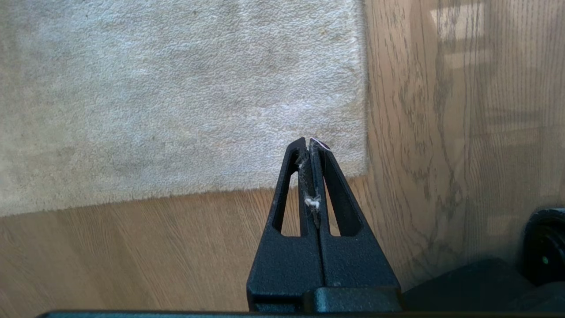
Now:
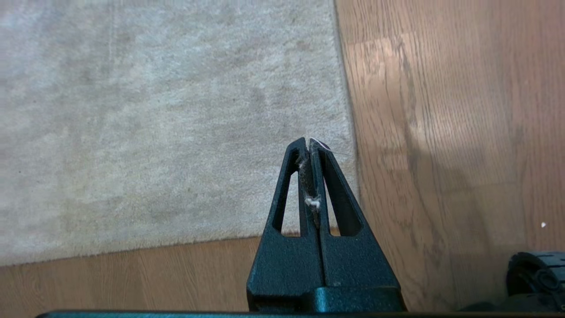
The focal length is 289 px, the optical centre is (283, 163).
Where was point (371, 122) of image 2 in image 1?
[391, 43]
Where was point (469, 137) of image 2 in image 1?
[524, 63]
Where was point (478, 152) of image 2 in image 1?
[531, 85]
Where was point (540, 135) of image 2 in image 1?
out of view
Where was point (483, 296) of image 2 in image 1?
[493, 246]
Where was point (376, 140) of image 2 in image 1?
[395, 69]
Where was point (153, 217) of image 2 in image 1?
[117, 170]
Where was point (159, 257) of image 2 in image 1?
[134, 211]
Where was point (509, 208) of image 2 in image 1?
[551, 156]
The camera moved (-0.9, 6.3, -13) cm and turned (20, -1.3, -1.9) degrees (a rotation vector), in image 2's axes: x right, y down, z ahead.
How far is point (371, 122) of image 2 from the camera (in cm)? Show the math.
Same point in image 1: (391, 43)
Lens distortion: small
Corrected for the turn = (391, 43) rotated by (-20, 1.3, 1.9) degrees = (392, 153)
Disparity in y = 153 - 122 = 31 px
Pixels from centre = 153 - 163 = -10 px
Depth = (focal length · move down - pixels from centre · move ahead) / disparity = (289 · 6.3 - (-10) · (-13)) / 31 = (1820.7 - 130) / 31 = 1690.7 / 31 = 54.5 cm
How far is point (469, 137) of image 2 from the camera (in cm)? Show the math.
Same point in image 1: (524, 63)
Lens distortion: small
Corrected for the turn = (524, 63) rotated by (-20, 1.3, 1.9) degrees = (524, 174)
Disparity in x = 524 - 469 = 55 px
Pixels from centre = 524 - 283 = 241 px
Depth = (focal length · move right - pixels from centre · move ahead) / disparity = (289 · (-0.9) - 241 · (-13)) / 55 = (-260.1 - (-3133)) / 55 = 2872.9 / 55 = 52.2 cm
